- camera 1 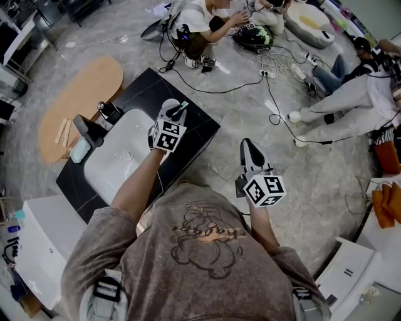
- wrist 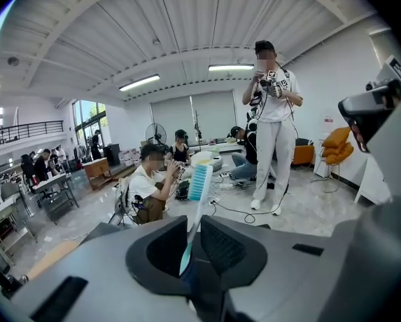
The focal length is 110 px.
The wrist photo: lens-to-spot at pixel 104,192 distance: 6.2 feet
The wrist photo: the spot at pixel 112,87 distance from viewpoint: 7.3 feet
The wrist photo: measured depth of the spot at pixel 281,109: 2.5 feet
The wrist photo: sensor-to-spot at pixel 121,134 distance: 12.9 feet
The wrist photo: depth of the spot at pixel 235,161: 7.5 feet
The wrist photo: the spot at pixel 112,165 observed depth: 11.1 feet
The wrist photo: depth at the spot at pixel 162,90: 11.8 feet
